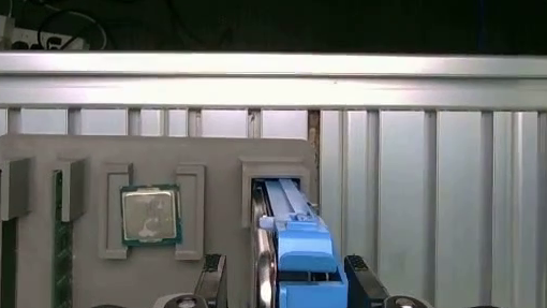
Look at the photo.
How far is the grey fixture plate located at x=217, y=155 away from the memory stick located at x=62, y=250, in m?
Around 0.110 meters.

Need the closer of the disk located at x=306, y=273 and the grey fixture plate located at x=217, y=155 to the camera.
The disk, I think.

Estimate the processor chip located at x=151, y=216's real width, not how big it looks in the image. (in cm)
I'd estimate 3.6 centimeters.

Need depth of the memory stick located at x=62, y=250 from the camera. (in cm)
Around 25.5 centimeters.

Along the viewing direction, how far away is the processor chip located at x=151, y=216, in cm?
The camera is 26.1 centimeters from the processor chip located at x=151, y=216.

